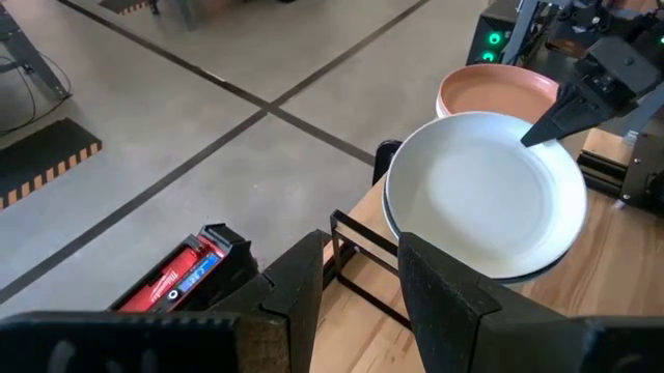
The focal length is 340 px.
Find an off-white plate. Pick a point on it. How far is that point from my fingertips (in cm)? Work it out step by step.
Where the fingertips would meet: at (365, 247), depth ≈ 11.0 cm
Off-white plate: at (482, 192), depth ≈ 38.5 cm
Forward = object depth − fingertip depth = 38.5 − 11.0 = 27.5 cm
Right of the fingertips ≈ 16.1 cm
Down from the fingertips ≈ -1.6 cm
Straight-line distance = √(forward² + right² + down²) = √(27.5² + 16.1² + (-1.6)²) = 31.9 cm
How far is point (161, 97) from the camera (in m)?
2.406
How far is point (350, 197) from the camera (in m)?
1.755
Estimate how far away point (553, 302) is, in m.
0.477
